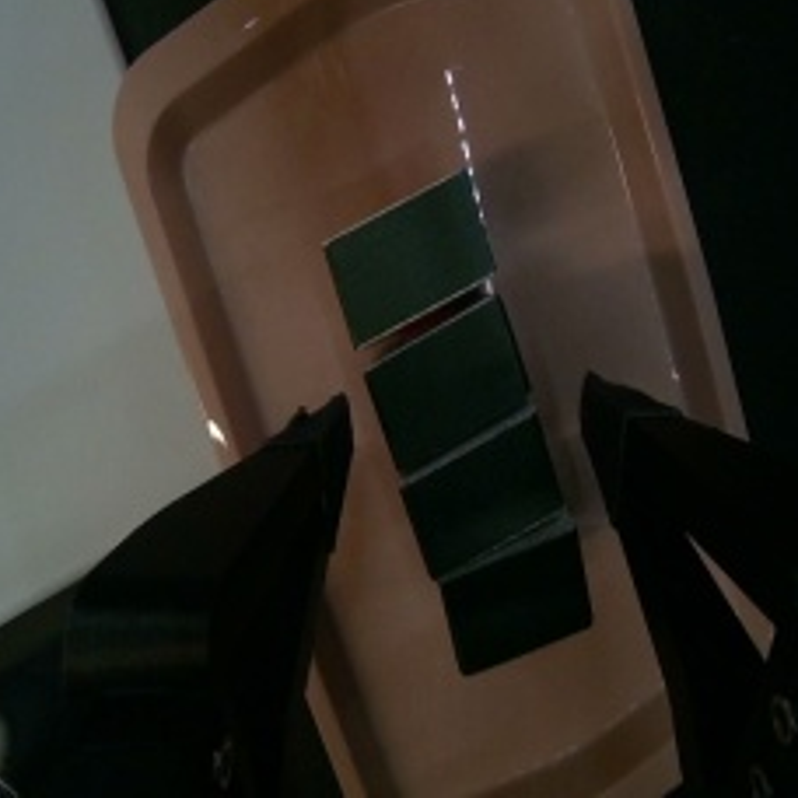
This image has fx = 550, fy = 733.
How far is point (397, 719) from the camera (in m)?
0.18
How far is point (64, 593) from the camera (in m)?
0.17
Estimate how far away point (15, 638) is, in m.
0.17
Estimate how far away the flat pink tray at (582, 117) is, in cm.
16.7
